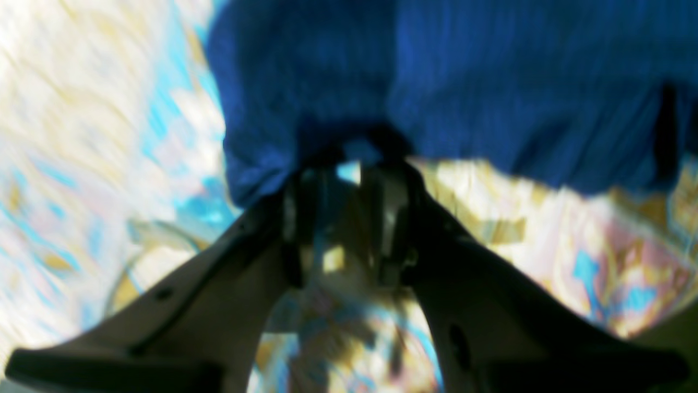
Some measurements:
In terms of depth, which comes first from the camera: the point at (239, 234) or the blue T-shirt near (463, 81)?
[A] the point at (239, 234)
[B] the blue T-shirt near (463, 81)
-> [A]
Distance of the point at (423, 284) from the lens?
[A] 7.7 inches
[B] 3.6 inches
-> [B]
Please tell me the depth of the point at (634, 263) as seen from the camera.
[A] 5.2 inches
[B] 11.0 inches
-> [A]
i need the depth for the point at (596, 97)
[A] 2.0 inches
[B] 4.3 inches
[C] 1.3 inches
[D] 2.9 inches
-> [B]
